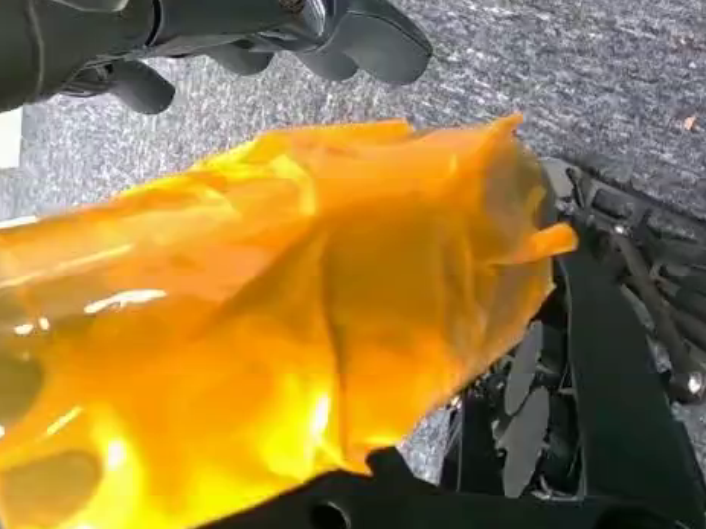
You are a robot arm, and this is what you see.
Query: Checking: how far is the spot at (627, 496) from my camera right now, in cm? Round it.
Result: I'd say 26 centimetres.
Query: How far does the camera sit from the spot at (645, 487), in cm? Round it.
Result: Somewhere near 27 centimetres.
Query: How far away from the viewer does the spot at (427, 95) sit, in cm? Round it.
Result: Around 62 centimetres.
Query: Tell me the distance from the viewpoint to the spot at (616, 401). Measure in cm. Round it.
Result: Roughly 31 centimetres.
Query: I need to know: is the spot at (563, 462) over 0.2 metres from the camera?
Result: Yes.
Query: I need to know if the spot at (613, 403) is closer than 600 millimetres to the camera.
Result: Yes.
